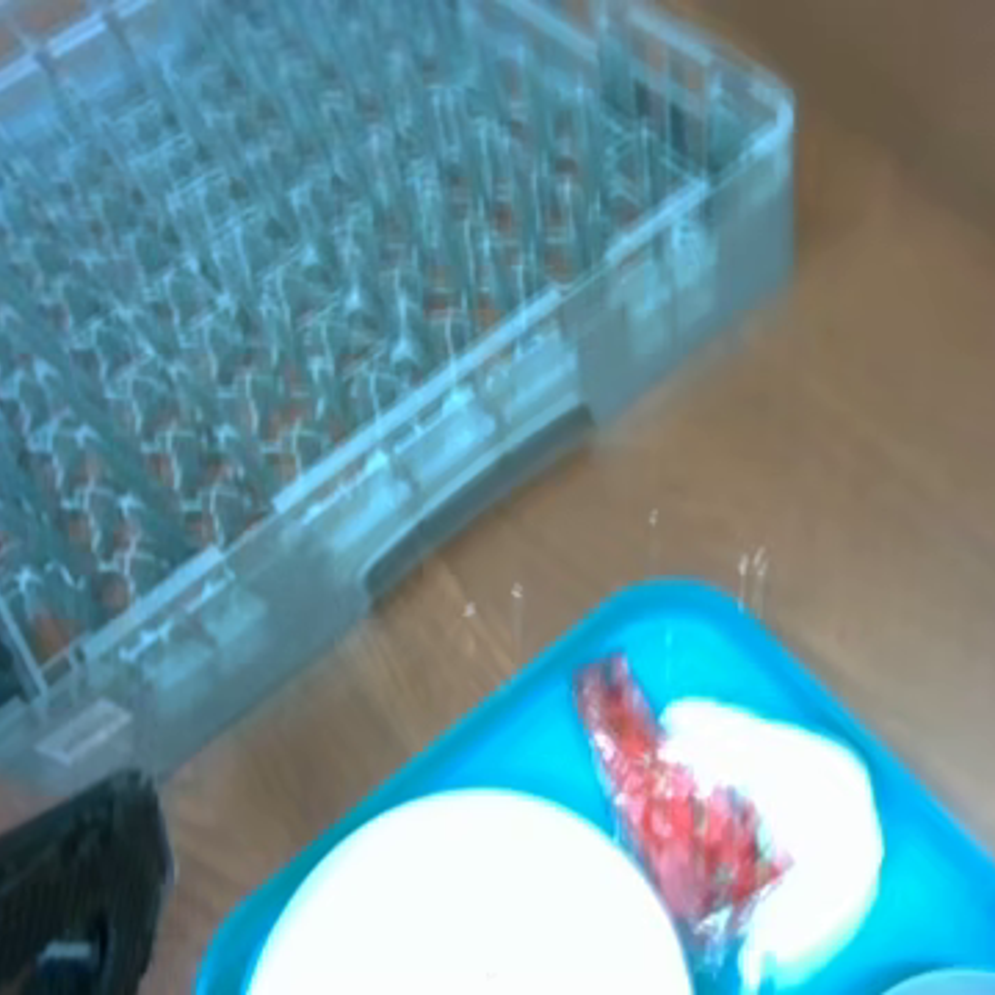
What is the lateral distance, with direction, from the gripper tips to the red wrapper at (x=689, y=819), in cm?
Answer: Right: 4.0 cm.
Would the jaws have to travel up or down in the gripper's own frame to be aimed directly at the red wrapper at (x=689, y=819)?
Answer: Down.
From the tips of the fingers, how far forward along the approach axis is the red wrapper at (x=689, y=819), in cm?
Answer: 21.5 cm.
